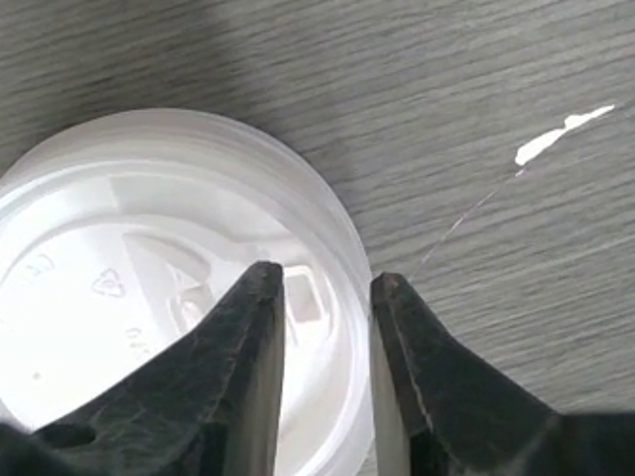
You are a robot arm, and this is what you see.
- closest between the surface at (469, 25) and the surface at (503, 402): the surface at (503, 402)
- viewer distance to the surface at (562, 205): 8.2 inches
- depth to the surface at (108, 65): 7.2 inches
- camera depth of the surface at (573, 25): 7.3 inches
